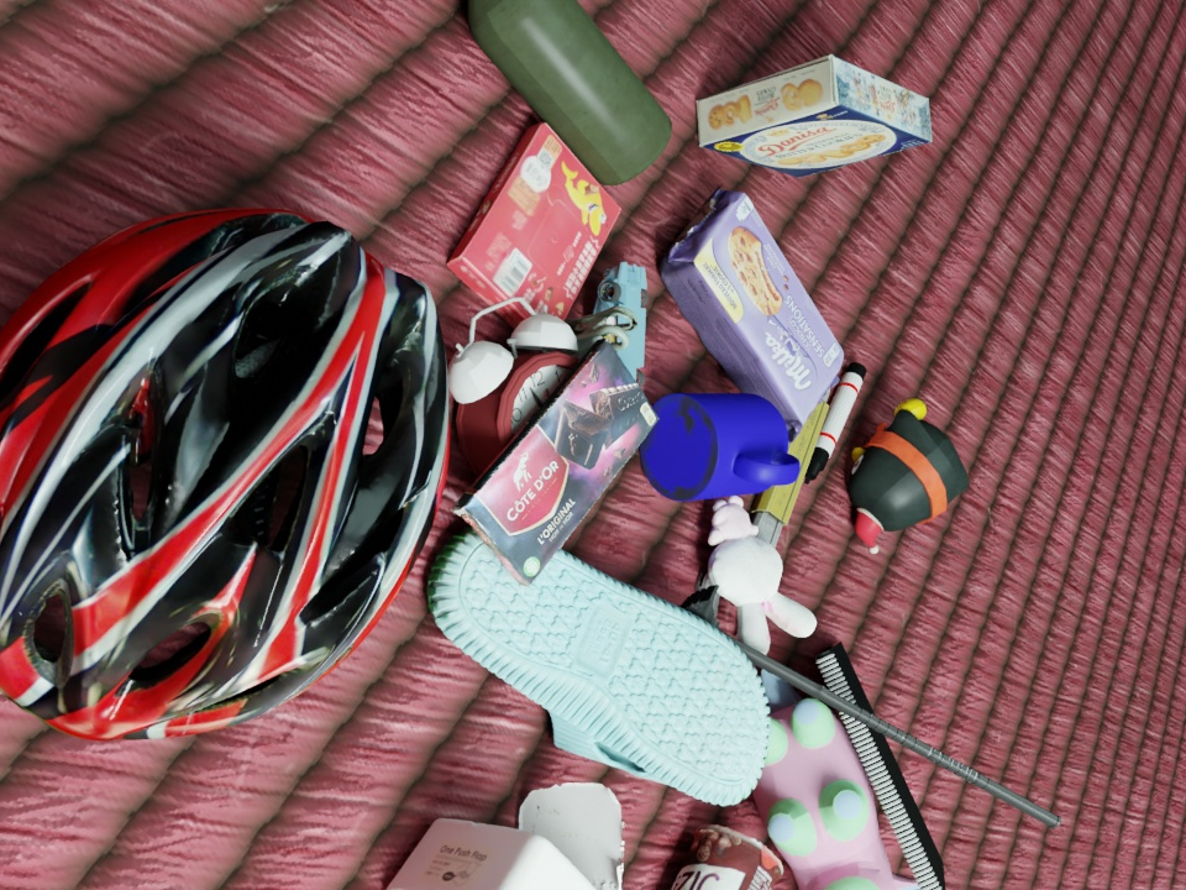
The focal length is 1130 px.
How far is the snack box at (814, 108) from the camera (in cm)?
95.2
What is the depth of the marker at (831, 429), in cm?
103.8
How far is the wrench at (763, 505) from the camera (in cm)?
95.9
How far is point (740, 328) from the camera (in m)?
0.903
